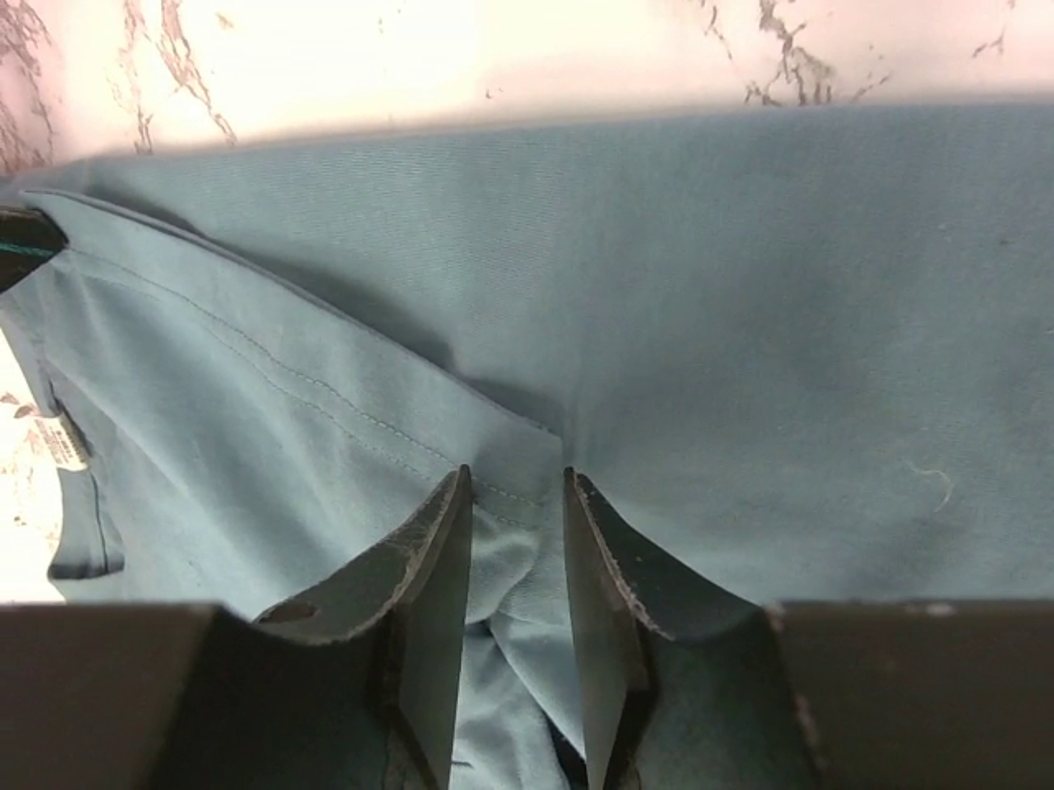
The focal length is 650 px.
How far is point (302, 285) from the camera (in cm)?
17.4
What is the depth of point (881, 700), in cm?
3.1
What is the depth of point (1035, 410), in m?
0.110
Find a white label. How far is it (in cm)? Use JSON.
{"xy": [56, 432], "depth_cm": 25.3}
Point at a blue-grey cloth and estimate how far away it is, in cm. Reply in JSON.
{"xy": [774, 321], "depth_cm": 12.3}
